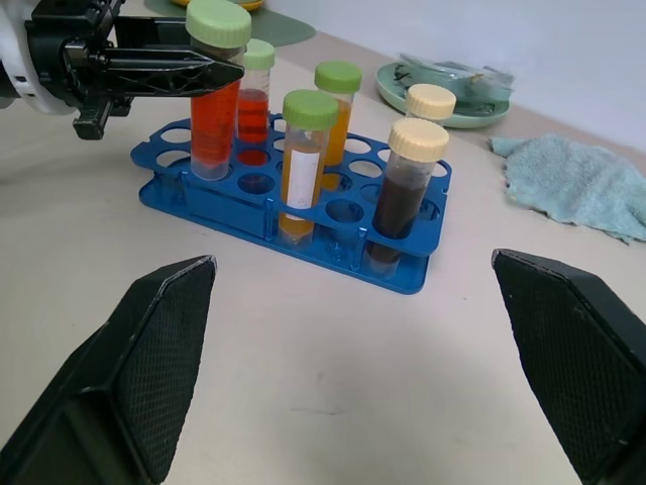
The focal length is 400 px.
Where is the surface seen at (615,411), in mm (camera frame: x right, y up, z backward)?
(47, -27, -62)

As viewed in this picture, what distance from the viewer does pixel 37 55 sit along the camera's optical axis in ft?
0.67

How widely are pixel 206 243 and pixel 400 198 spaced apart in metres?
0.15

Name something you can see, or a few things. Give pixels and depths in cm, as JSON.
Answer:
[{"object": "red test tube", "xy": [213, 112], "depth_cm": 25.6}]

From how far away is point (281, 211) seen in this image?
283 mm

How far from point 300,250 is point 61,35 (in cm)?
19.6

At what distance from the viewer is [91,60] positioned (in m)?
0.20

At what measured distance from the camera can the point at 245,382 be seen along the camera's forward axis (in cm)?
23.1

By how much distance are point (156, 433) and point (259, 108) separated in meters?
0.29

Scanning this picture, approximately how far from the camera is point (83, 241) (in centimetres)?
29.3

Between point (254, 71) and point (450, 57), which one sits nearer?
point (254, 71)

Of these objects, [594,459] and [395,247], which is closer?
[594,459]

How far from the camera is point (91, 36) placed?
0.671 ft

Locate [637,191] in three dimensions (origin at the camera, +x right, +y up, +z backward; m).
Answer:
(0.319, 0.047, -0.389)

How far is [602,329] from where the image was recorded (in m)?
0.07

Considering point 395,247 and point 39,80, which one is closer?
point 39,80

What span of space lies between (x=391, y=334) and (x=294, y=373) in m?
0.07

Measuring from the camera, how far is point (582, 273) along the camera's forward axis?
7.6cm
